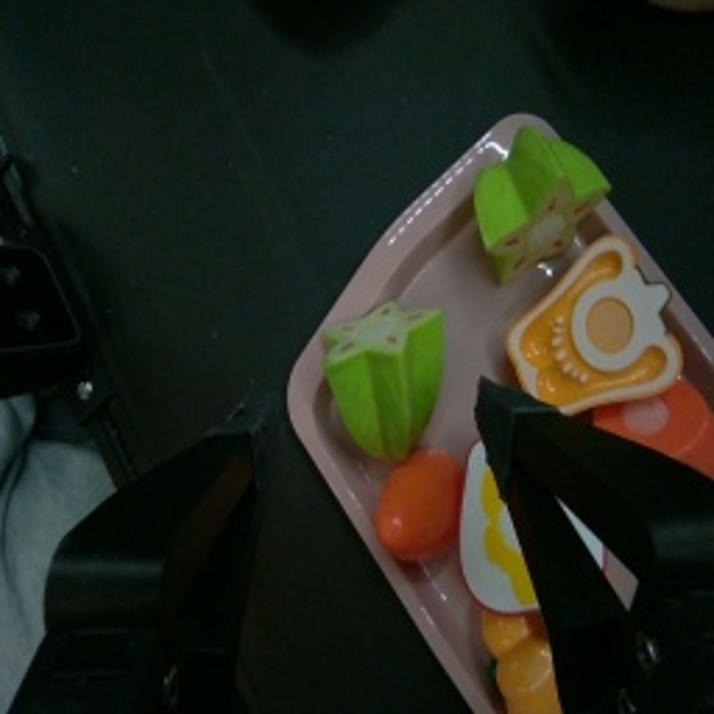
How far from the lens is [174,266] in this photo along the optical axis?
215 millimetres

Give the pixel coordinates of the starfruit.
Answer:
(389, 377)

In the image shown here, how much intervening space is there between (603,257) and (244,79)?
17.8cm

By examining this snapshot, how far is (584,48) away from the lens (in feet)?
0.657

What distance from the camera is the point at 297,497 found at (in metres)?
0.201

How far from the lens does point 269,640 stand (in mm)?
197

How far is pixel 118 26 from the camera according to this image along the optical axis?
0.230 meters

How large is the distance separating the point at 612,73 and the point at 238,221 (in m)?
0.181

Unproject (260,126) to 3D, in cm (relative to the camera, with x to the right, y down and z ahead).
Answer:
(-4.8, -8.4, 21.5)

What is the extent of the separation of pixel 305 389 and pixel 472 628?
0.343ft

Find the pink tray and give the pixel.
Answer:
[358, 294]

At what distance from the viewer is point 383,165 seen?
205 mm

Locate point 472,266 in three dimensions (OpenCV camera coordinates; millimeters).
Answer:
(51, -30, 198)

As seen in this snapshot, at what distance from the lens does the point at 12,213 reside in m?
0.225

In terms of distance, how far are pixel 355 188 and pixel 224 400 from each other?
0.097m

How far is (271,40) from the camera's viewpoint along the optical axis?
219mm
